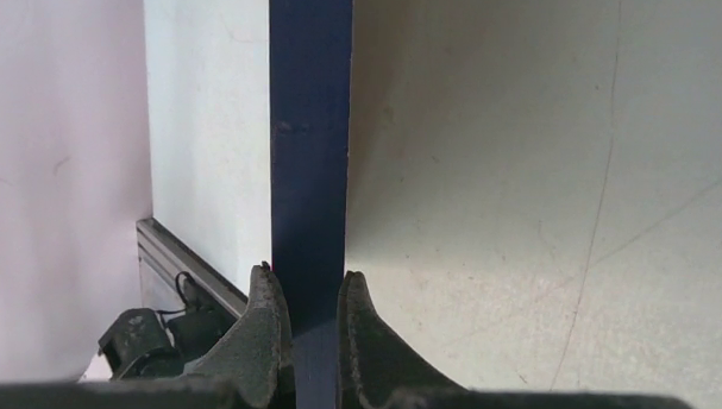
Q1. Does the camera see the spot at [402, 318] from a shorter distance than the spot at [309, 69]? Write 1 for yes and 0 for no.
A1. 0

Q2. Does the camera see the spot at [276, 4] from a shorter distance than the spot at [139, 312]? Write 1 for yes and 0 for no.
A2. 1

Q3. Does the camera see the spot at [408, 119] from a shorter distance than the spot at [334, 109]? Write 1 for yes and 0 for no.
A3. 0

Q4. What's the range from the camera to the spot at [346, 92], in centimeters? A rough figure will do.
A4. around 13 centimetres

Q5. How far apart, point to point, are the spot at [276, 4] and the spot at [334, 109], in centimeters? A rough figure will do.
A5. around 3 centimetres

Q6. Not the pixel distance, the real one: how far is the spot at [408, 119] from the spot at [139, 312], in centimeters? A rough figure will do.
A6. around 44 centimetres

